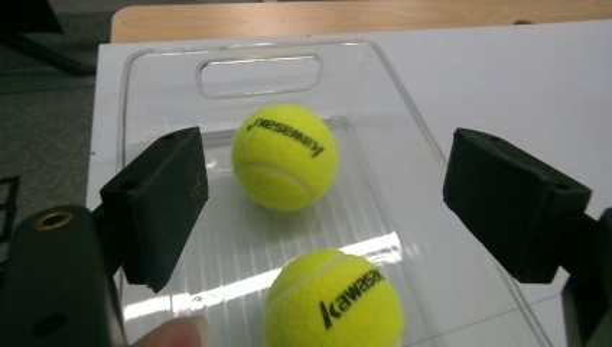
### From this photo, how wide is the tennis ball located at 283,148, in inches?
Something like 2.4 in.

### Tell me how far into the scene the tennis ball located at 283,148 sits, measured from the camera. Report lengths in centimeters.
Around 16.7 cm.

